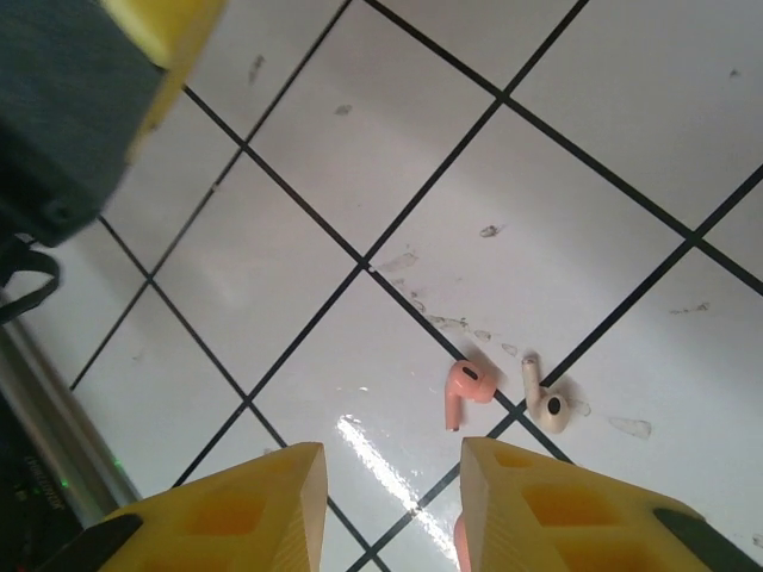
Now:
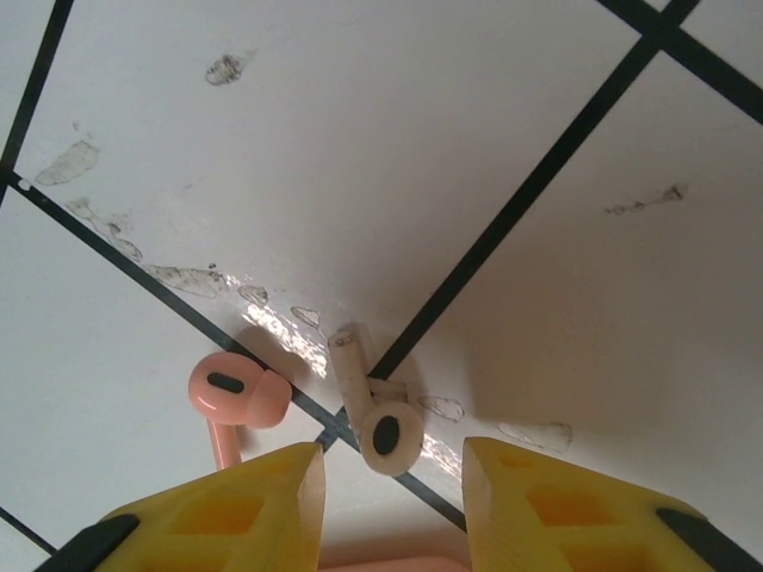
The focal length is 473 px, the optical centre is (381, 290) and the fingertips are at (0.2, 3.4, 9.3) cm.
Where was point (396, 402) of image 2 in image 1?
[557, 395]
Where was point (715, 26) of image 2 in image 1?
[733, 233]
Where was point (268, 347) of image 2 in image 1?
[484, 363]
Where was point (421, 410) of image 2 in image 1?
[566, 407]
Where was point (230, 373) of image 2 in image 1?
[472, 369]
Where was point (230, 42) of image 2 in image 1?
[495, 219]
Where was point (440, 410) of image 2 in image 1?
[577, 408]
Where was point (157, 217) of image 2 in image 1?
[439, 292]
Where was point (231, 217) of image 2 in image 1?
[478, 296]
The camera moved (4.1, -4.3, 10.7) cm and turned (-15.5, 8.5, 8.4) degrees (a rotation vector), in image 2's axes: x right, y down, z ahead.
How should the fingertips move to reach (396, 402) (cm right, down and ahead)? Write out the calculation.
Same point in image 1: (557, 395)
Lens distortion: small
With the camera's turn undone = (557, 395) rotated by (15.5, -8.5, -8.4) degrees = (482, 244)
Disparity in y = 244 - 402 = -158 px
Pixels from centre = 244 - 290 = -46 px
Depth = (focal length * move down - pixels from centre * move ahead) / disparity = (473 * (-4.3) - (-46) * 10.7) / (-158) = (-2033.9 - (-492.2)) / (-158) = -1541.7 / (-158) = 9.8 cm
Right of the camera = (x - centre x) * depth / focal length = (396 - 381) * 9.8 / 473 = 0.3 cm
Down from the camera = (y - centre y) * depth / focal length = (402 - 290) * 9.8 / 473 = 2.3 cm
From the fingertips = (right, down, depth) - fingertips = (0.3, 2.3, 9.8) - (0.2, 3.4, 9.3) = (0.1, -1.1, 0.5) cm
If I closed now, would that point be between the fingertips? maybe
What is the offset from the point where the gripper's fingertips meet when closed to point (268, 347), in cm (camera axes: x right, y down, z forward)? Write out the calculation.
Same point in image 1: (484, 363)
Lens distortion: small
With the camera's turn undone = (484, 363) rotated by (15.5, -8.5, -8.4) degrees = (412, 224)
Disparity in x = 412 - 268 = 144 px
Pixels from centre = 412 - 381 = 31 px
Depth = (focal length * move right - pixels from centre * move ahead) / disparity = (473 * 4.1 - 31 * 10.7) / 144 = (1939.3 - 331.7) / 144 = 1607.6 / 144 = 11.2 cm
Right of the camera = (x - centre x) * depth / focal length = (268 - 381) * 11.2 / 473 = -2.7 cm
Down from the camera = (y - centre y) * depth / focal length = (347 - 290) * 11.2 / 473 = 1.3 cm
From the fingertips = (right, down, depth) - fingertips = (-2.7, 1.3, 11.2) - (0.2, 3.4, 9.3) = (-2.9, -2.1, 1.9) cm
If I closed now, would that point be between the fingertips? no
